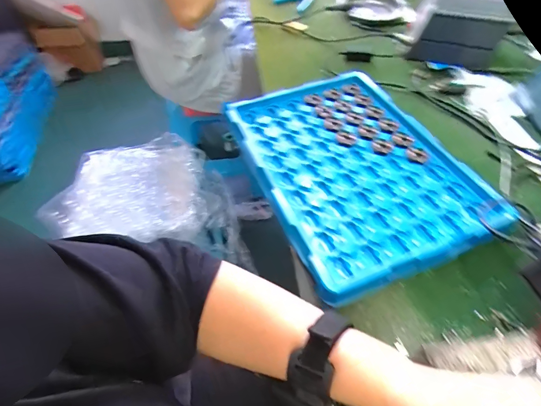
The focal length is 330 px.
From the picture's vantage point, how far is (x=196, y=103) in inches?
42.98

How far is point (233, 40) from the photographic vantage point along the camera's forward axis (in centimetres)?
99.5

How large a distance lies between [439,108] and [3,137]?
6.083 feet

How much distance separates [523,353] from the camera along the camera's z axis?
0.29m

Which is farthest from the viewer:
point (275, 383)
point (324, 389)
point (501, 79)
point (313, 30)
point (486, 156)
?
point (313, 30)

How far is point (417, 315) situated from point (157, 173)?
74.4 centimetres

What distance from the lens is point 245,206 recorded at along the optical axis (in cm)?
137.7

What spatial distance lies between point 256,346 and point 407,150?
0.38 metres

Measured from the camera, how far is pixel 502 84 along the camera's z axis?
63.3 centimetres

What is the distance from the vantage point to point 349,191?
460mm

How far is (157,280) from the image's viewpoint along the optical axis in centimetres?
26.0

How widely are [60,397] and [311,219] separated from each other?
1.048 feet

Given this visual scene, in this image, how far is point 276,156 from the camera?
1.695ft

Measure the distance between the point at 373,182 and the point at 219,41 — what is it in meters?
0.81

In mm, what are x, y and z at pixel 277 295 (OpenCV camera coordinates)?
(6, 82, 295)

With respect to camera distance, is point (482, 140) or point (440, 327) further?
point (482, 140)

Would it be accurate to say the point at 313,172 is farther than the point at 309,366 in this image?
Yes

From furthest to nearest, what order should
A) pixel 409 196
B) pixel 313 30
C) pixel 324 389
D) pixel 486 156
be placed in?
pixel 313 30
pixel 486 156
pixel 409 196
pixel 324 389

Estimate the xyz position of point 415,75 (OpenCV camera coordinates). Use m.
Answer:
(0.279, -0.245, 0.641)

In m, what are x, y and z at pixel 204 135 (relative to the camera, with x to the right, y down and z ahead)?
(-0.323, -0.332, 1.630)

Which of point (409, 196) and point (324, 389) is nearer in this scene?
point (324, 389)

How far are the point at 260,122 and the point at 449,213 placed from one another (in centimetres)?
32.0

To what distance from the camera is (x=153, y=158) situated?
0.95m
